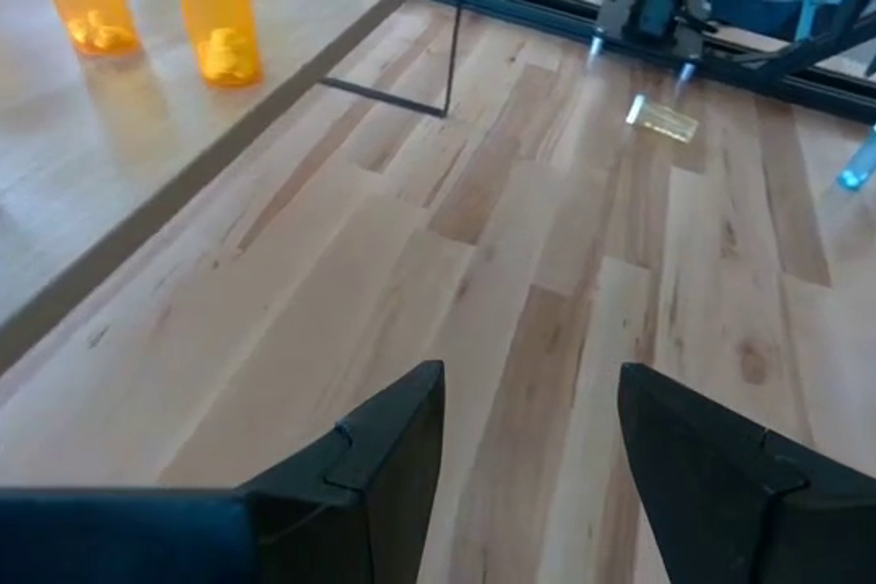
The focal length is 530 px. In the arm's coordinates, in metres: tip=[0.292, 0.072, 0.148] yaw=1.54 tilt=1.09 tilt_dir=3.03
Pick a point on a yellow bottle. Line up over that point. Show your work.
Yellow bottle: pixel (214, 39)
Going straight down, the gripper lands: below the image
Error right in the image ~ -0.112 m
Error up in the image ~ 0.135 m
Image right, in the arm's axes = (cos(yaw), sin(yaw)) = (cos(1.54), sin(1.54)) = (0.031, 1.000)
Image up, in the arm's axes = (-sin(yaw), cos(yaw)) = (-1.000, 0.031)
Move = error right * image right + error up * image up = -0.112 * (0.031, 1.000) + 0.135 * (-1.000, 0.031) = (-0.138, -0.108) m
Goal = tip + move = (0.292, 0.072) + (-0.138, -0.108) = (0.154, -0.036) m
Distance to move = sqrt((-0.138)**2 + (-0.108)**2) = 0.175 m
Already lined up (within 0.02 m)? 0.175 >= 0.02, so no
